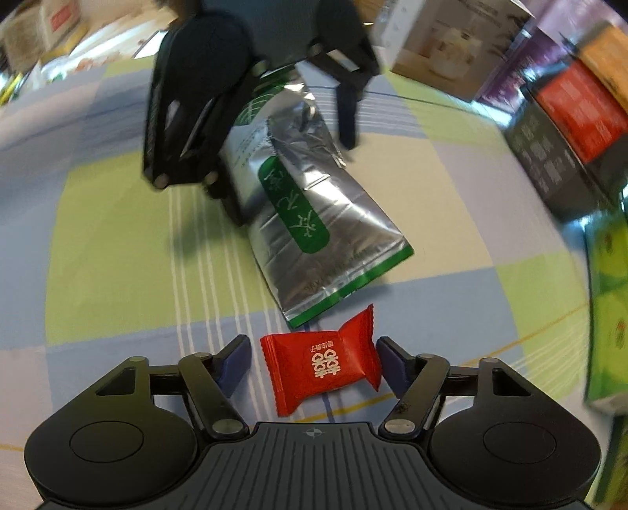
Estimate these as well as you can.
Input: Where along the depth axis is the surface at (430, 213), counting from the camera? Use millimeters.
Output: 201 mm
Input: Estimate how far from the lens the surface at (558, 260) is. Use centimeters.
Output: 22.9 cm
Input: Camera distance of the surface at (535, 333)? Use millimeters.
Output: 184 mm
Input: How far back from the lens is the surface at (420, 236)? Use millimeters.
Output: 190 mm
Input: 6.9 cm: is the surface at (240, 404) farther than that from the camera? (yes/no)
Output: yes
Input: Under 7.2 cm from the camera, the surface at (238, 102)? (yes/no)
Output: no
